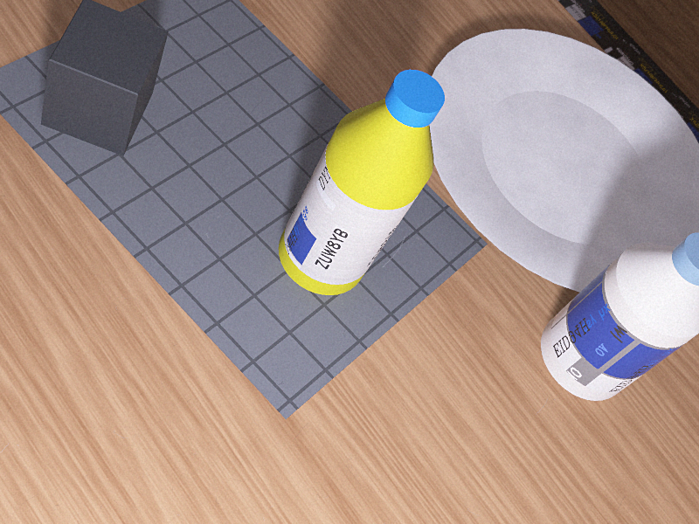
- the bottle seen at column 363, row 186 measured width (centimetres): 6.1
- the plate seen at column 562, row 153 camera depth (centimetres): 80.9
- the box seen at column 102, row 76 → the bottle seen at column 363, row 186 length (centimetres): 18.2
